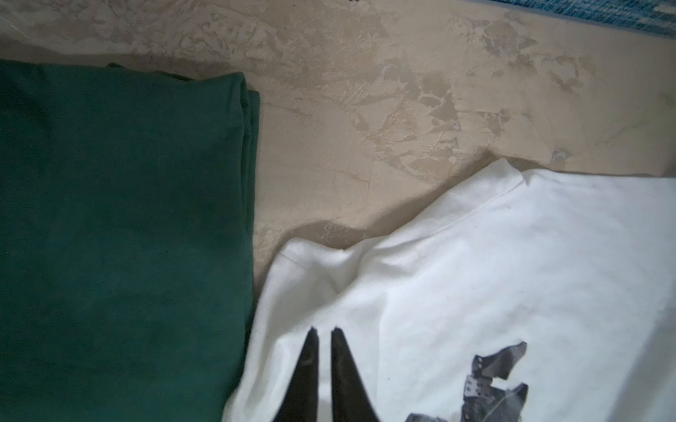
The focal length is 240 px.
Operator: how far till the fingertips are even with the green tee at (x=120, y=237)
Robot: Approximately 67 mm.
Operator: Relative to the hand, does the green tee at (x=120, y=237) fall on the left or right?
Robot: Left.
